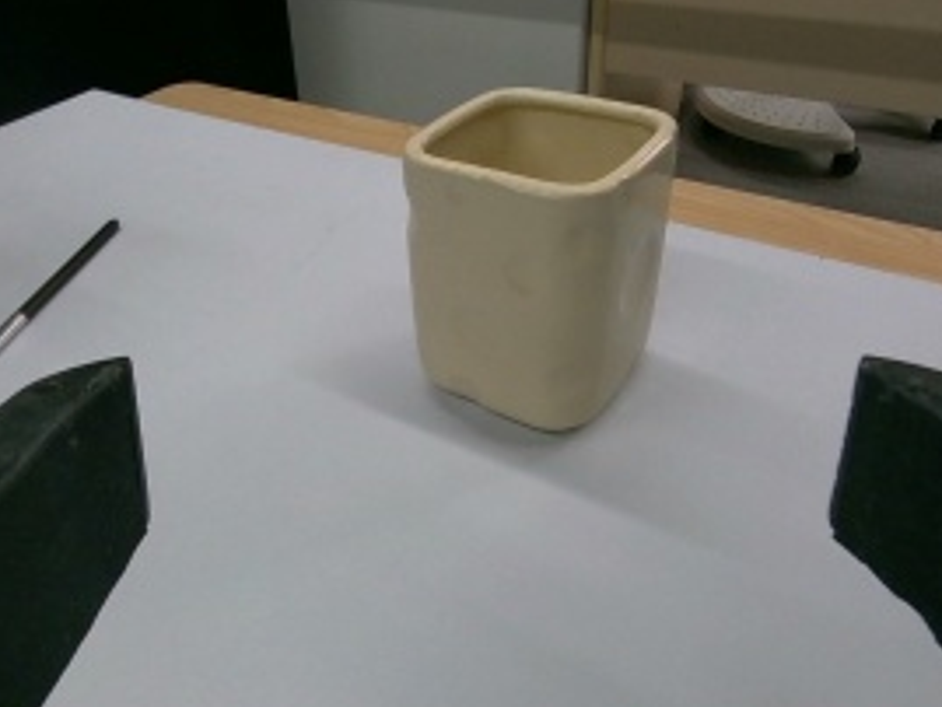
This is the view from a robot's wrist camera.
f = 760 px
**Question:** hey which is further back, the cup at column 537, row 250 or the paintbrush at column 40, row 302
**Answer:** The paintbrush.

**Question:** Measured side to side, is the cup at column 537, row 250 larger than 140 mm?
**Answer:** Nope.

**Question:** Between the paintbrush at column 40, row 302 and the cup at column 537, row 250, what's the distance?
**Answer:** About 28.3 cm.

